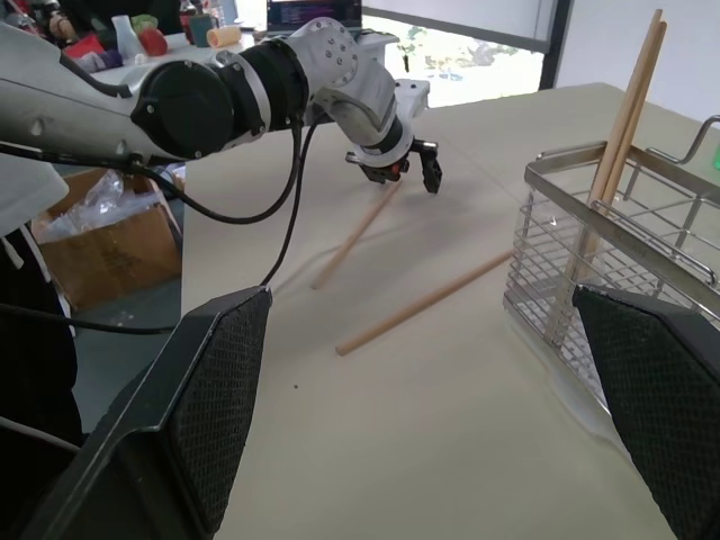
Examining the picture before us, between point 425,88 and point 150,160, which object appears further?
point 425,88

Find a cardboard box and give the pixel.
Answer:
[107, 242]

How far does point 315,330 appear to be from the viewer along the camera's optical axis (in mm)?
370

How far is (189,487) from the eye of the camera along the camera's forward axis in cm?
6.2

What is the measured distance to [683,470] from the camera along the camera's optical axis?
0.07 metres

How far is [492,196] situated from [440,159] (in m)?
0.11

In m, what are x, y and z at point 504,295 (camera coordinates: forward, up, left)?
(0.367, -0.022, -0.124)

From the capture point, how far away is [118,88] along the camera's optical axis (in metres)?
0.27

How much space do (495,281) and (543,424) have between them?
150 mm

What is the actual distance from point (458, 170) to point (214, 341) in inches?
21.43

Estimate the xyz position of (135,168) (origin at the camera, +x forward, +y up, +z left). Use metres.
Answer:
(0.283, 0.065, 0.142)

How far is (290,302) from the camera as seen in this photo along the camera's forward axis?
0.40m

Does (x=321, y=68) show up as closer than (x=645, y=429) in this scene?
No

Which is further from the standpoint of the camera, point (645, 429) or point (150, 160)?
point (150, 160)

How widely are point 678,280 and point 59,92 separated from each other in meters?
0.33

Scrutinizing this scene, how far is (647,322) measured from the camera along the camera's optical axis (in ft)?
0.25

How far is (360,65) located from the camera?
38.1cm

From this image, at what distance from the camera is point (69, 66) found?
25.0cm
